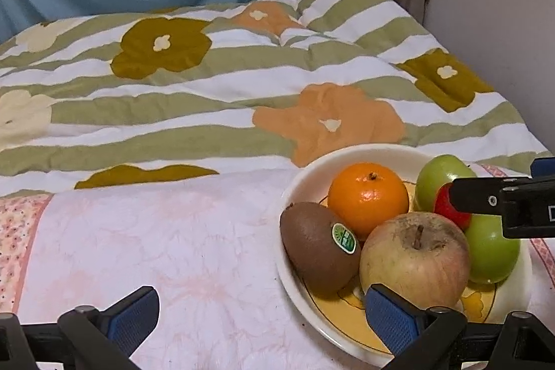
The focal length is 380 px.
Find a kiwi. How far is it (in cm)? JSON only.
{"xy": [316, 254], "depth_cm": 23.1}
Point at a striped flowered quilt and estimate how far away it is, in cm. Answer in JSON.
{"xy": [178, 99], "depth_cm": 72.2}
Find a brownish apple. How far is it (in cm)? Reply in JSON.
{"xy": [414, 261], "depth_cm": 19.6}
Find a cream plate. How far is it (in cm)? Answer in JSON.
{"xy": [309, 319], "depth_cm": 20.9}
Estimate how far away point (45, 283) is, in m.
0.26
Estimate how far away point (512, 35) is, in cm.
81.9
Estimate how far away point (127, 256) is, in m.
0.28
